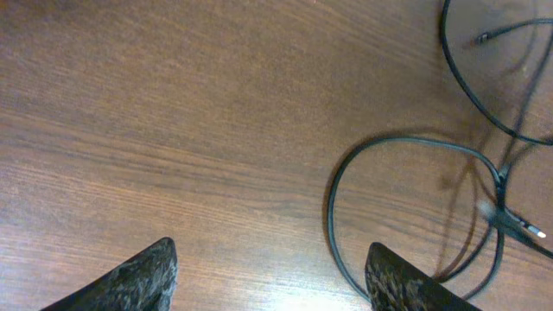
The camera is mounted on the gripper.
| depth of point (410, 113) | 288 mm |
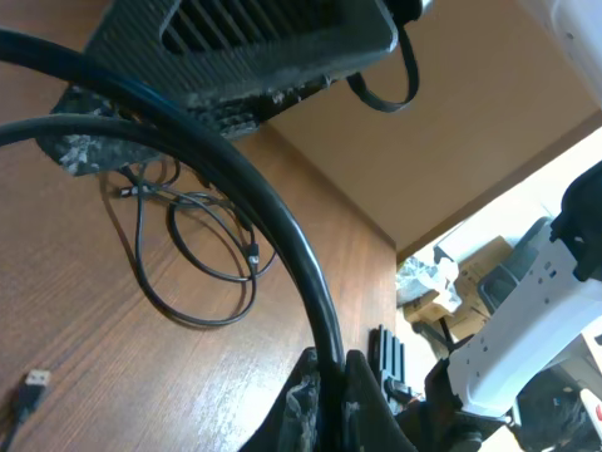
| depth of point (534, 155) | 790 mm |
